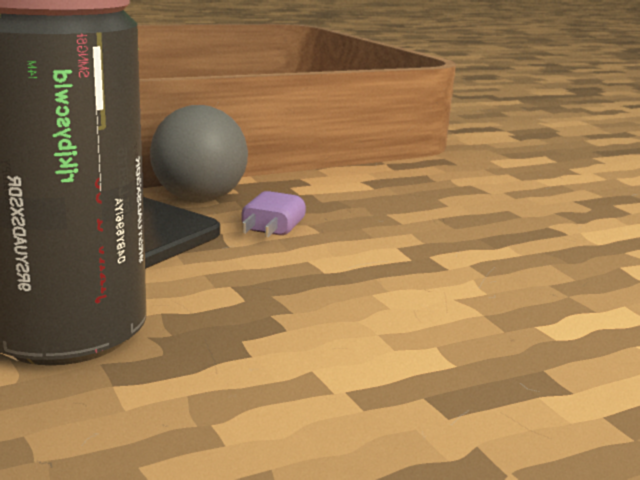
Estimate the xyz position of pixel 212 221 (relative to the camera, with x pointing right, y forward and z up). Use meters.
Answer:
(-0.057, 0.407, 0.010)

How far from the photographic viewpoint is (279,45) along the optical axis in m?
0.77

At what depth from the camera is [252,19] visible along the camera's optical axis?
1396mm

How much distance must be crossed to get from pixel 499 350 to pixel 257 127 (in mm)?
251

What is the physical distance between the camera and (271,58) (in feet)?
2.54

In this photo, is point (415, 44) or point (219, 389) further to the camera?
point (415, 44)

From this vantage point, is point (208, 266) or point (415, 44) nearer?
point (208, 266)

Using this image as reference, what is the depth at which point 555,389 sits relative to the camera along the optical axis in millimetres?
287

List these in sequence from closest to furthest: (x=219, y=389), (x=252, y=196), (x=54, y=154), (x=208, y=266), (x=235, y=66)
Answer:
1. (x=54, y=154)
2. (x=219, y=389)
3. (x=208, y=266)
4. (x=252, y=196)
5. (x=235, y=66)

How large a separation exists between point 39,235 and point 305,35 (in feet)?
1.82

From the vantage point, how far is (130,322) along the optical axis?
0.29 m

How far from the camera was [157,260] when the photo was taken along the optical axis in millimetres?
369

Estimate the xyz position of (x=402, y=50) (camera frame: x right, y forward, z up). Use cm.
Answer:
(6.9, 64.3, 15.8)

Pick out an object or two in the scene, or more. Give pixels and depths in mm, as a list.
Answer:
- plug (273, 213): 410 mm

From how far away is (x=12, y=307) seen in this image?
268mm

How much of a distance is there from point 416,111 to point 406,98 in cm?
1.4

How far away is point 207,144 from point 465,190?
18.1cm

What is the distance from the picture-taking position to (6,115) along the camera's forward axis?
242 mm
